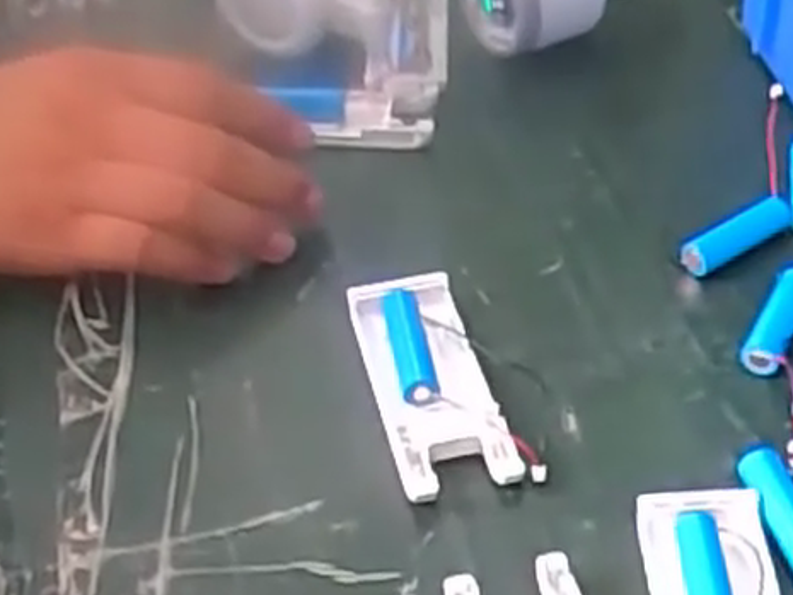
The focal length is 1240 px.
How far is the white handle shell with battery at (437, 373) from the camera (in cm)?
44.9
